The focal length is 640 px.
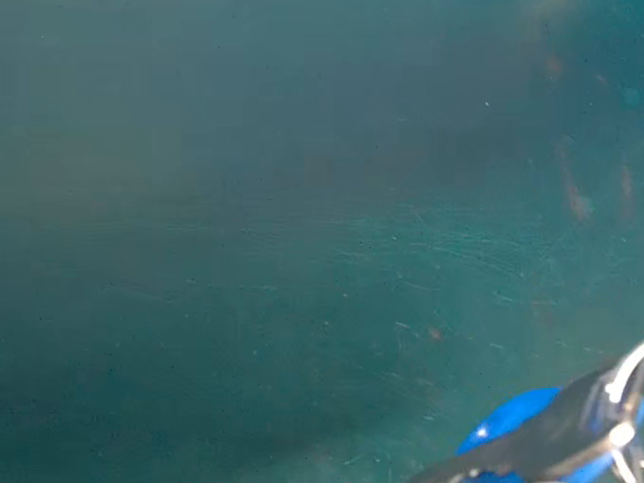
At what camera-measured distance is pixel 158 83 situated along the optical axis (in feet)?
1.098

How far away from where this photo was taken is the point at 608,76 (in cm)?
42.4

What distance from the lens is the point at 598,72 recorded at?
423 mm

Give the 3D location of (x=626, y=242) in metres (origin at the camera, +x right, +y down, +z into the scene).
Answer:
(0.188, 0.002, 0.363)

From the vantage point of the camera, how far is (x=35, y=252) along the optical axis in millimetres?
289

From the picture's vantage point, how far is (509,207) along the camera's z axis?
0.353 meters

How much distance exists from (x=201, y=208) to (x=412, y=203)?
0.333 ft

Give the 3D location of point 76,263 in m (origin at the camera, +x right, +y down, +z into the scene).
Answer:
(-0.091, 0.008, 0.290)

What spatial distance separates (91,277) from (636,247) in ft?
0.952

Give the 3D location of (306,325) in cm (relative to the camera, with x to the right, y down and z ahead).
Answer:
(-0.3, 3.6, 29.8)

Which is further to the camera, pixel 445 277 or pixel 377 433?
pixel 445 277

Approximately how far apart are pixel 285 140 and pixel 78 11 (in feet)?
0.350

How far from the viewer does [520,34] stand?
0.417 m

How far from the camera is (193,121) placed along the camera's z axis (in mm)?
330

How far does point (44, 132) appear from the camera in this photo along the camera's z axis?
12.25 inches

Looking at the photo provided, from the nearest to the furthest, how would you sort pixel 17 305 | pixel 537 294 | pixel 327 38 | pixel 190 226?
1. pixel 17 305
2. pixel 190 226
3. pixel 537 294
4. pixel 327 38

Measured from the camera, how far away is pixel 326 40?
0.371m

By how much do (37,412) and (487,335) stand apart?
0.613 ft

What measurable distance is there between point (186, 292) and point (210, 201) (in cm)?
4.2

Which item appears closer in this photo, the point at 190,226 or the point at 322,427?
the point at 322,427

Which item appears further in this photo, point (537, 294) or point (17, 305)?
point (537, 294)

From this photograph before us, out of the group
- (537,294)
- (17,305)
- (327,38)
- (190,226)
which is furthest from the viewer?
(327,38)

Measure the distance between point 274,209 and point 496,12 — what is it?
21.5 cm
